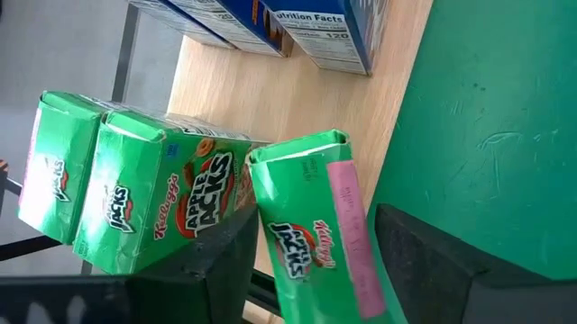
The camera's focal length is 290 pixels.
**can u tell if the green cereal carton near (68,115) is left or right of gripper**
Left for the green cereal carton near (68,115).

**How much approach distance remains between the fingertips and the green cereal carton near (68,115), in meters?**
Approx. 0.042 m.

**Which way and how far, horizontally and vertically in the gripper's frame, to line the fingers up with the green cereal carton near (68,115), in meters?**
Move the gripper 0.117 m left and 0.030 m up.

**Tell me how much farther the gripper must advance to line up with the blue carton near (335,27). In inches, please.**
Looks like 1.9 in.

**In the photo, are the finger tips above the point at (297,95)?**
No.

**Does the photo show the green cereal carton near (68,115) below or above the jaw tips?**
In the photo, the green cereal carton near (68,115) is above the jaw tips.

